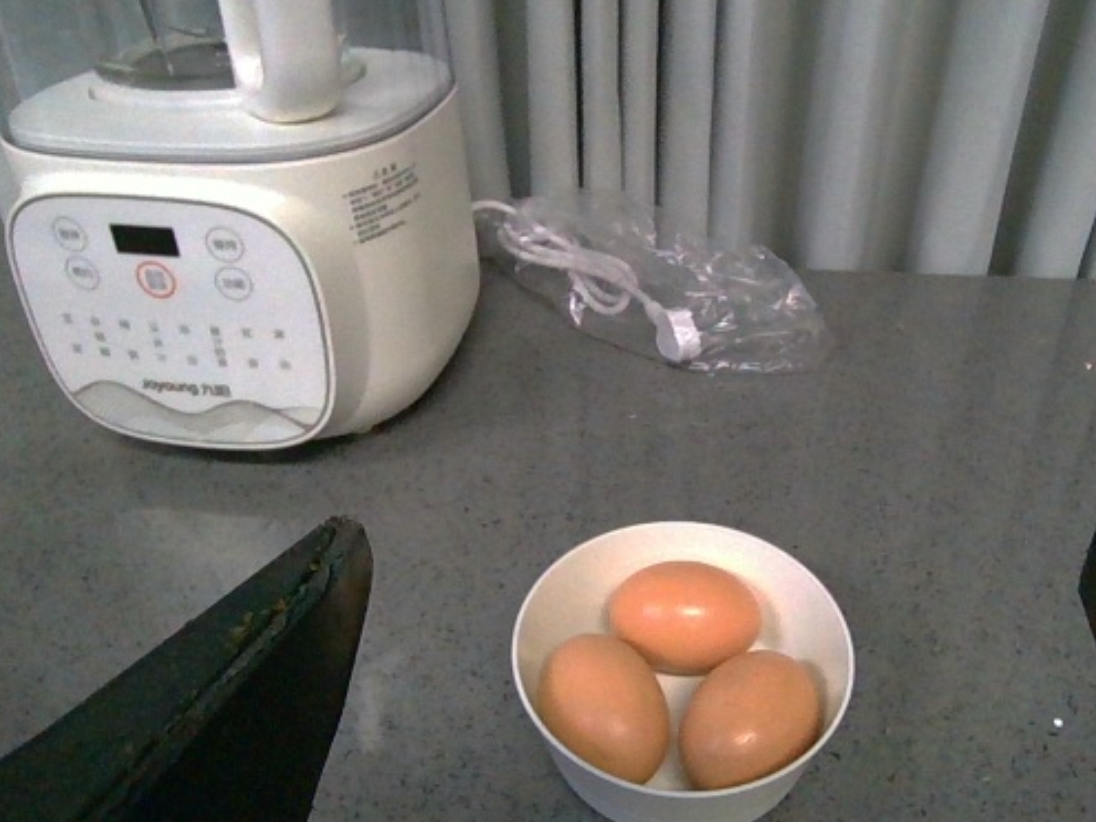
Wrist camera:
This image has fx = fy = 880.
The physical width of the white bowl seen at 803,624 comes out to 117 millimeters.
